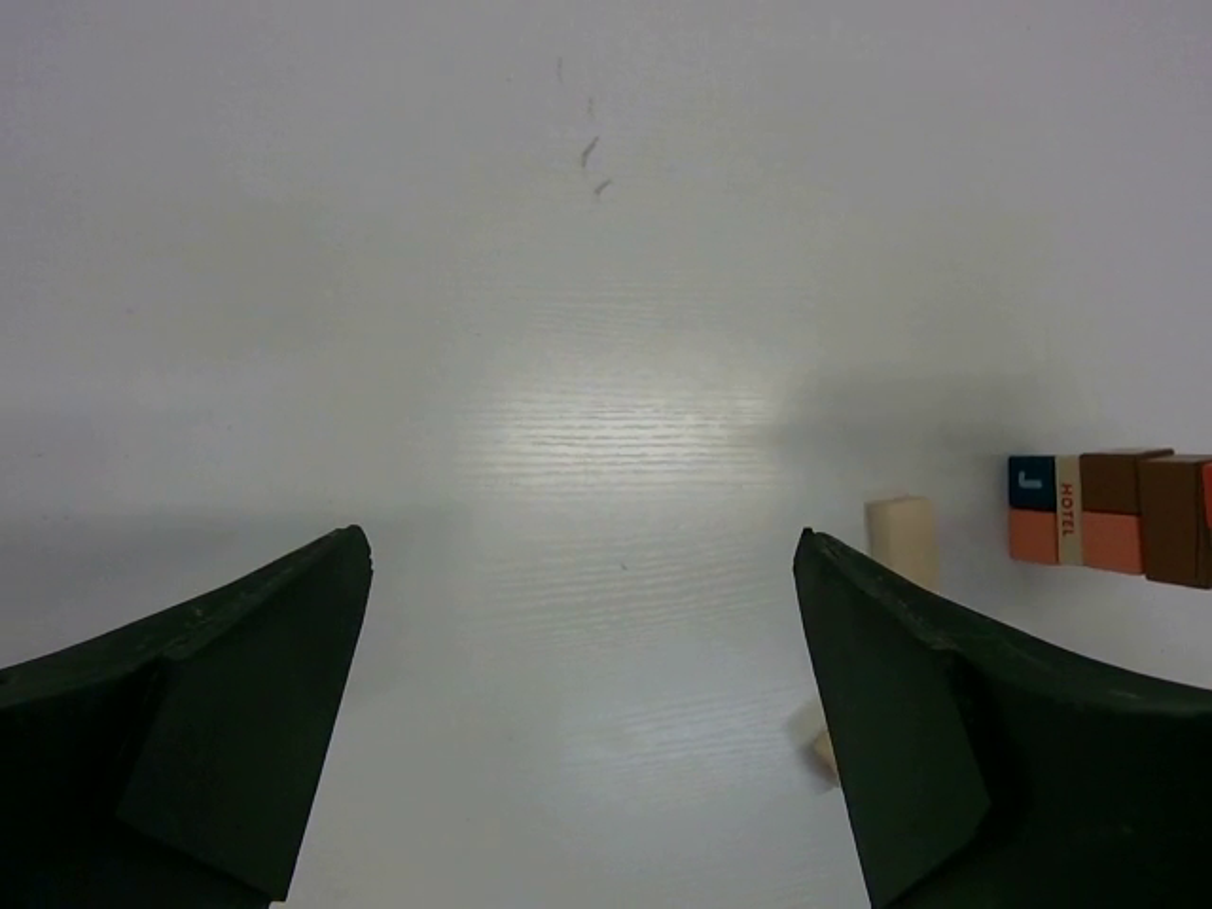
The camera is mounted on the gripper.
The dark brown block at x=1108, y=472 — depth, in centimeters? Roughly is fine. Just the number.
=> 37
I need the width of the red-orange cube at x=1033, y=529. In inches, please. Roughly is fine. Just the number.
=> 1
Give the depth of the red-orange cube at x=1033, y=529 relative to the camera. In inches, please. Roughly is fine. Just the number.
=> 16
